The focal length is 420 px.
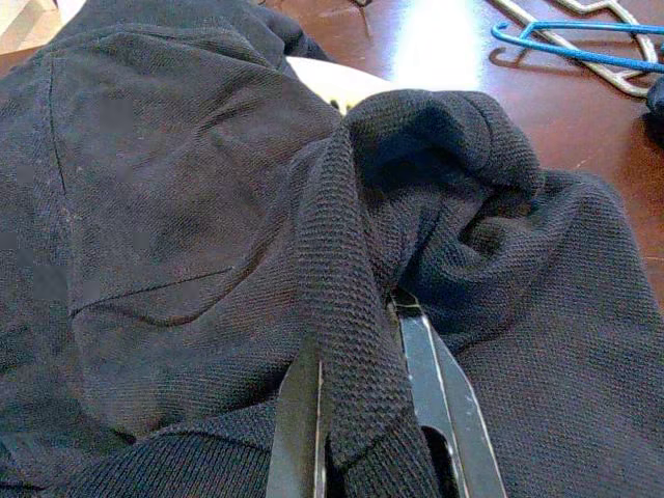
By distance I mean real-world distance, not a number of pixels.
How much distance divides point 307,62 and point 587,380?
0.737ft

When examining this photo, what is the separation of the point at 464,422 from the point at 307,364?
1.05 inches

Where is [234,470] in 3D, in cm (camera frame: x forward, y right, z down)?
(8.4, -2.0, 4.3)

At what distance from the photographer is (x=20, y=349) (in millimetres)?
167

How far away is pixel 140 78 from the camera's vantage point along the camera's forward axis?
207mm

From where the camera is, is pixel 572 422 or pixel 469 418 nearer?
pixel 469 418

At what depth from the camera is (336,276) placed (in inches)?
2.74

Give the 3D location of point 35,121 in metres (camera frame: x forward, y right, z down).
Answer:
(0.210, -0.147, -0.064)

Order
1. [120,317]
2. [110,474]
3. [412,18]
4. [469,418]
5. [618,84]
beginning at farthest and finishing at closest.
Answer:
[412,18] → [618,84] → [120,317] → [110,474] → [469,418]

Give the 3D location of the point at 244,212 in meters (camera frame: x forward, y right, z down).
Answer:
(0.151, -0.032, -0.014)

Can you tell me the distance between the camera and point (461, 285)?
9.8cm

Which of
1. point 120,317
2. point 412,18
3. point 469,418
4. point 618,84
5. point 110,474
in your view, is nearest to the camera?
point 469,418

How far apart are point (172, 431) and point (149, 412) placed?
0.086ft

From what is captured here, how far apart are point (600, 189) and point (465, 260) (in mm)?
43

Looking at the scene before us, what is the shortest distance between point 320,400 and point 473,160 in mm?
62

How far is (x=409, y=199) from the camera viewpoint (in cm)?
9.8

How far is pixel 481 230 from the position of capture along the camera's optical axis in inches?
4.21

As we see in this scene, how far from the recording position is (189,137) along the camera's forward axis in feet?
0.646

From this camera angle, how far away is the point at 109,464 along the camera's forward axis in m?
0.087

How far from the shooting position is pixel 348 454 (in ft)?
0.199

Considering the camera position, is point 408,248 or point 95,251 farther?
point 95,251

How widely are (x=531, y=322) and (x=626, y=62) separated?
364 millimetres

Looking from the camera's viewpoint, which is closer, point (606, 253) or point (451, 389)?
point (451, 389)
